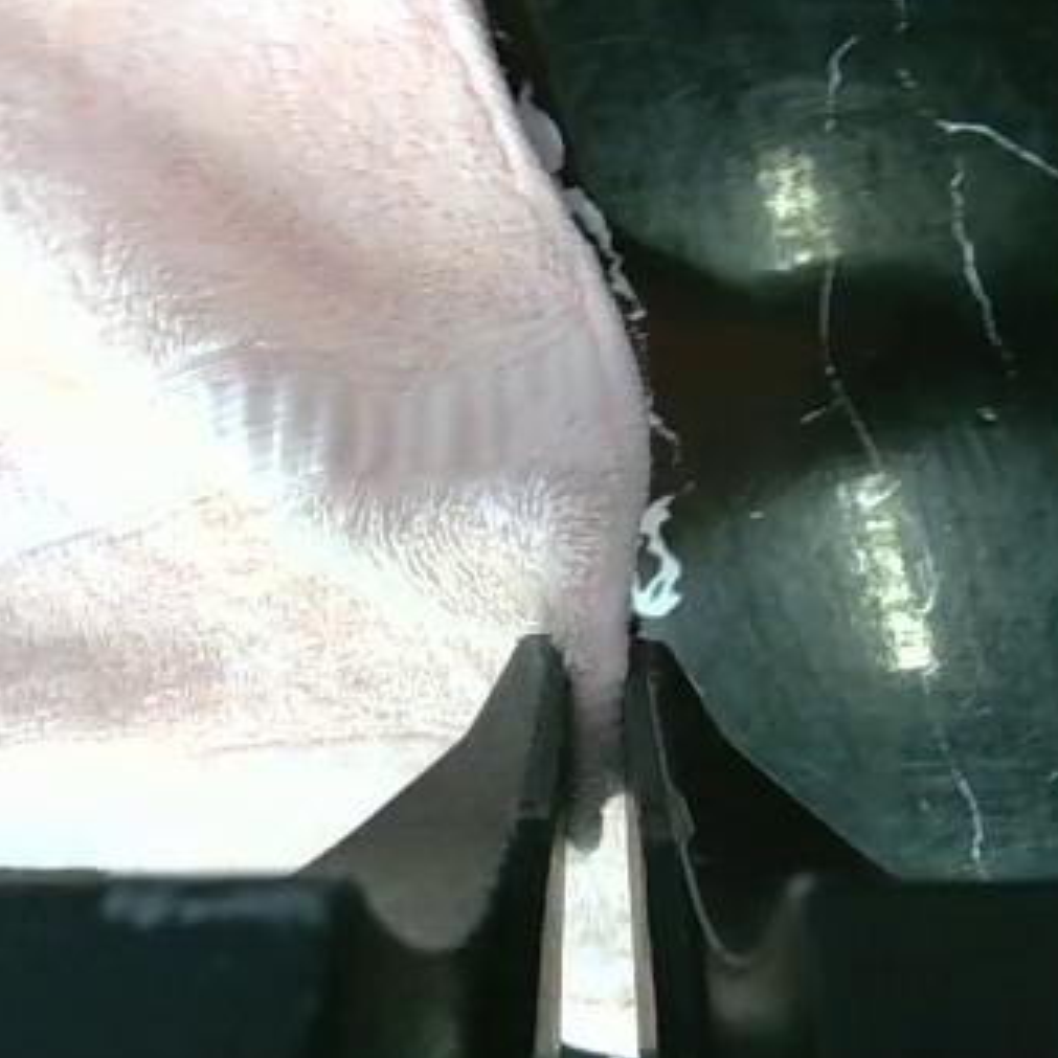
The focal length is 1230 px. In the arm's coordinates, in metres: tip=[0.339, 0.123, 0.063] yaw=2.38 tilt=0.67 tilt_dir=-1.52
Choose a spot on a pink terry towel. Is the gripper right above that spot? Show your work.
Pink terry towel: at (114, 356)
Where the gripper would land: (769, 510)
Error right in the image ≈ -0.128 m
Error up in the image ≈ 0.010 m
Image right, in the arm's axes = (cos(yaw), sin(yaw)) = (cos(2.38), sin(2.38)) = (-0.724, 0.690)
Image up, in the arm's axes = (-sin(yaw), cos(yaw)) = (-0.690, -0.724)
Move = error right * image right + error up * image up = -0.128 * (-0.724, 0.690) + 0.010 * (-0.690, -0.724) = (0.086, -0.096) m
Target = tip + move = (0.339, 0.123) + (0.086, -0.096) = (0.425, 0.027) m
Length of the move = sqrt(0.086^2 + (-0.096)^2) = 0.129 m
Lined up (within 0.02 m)? 0.129 >= 0.02, so no
